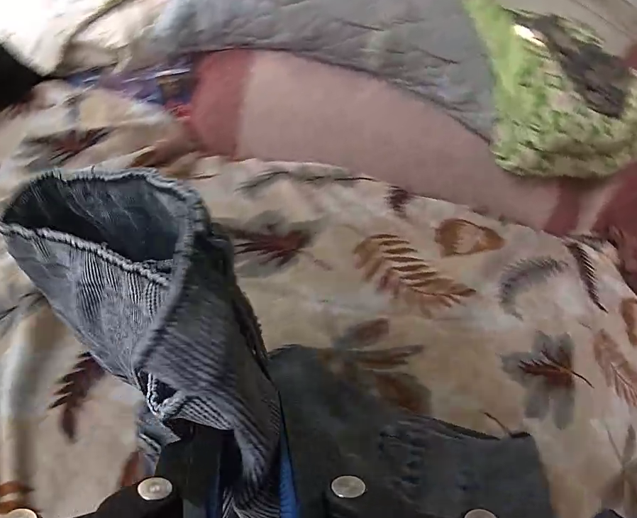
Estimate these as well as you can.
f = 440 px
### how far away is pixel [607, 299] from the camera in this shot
The camera is 0.658 m from pixel [607, 299].

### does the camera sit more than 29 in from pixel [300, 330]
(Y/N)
N

